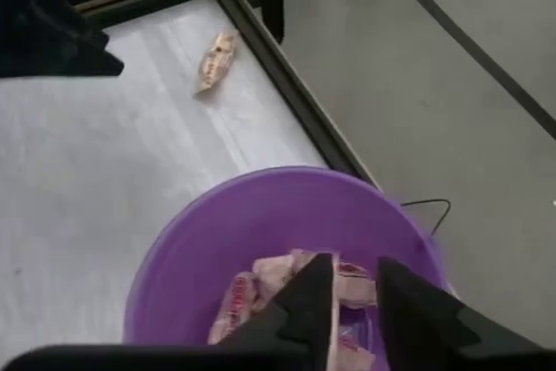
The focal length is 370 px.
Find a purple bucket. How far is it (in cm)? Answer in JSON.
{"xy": [284, 209], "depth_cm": 22.3}
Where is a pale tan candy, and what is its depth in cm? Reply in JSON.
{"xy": [219, 56], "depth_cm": 37.2}
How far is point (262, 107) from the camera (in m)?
0.362
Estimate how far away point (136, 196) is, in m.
0.315
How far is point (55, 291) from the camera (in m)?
0.279
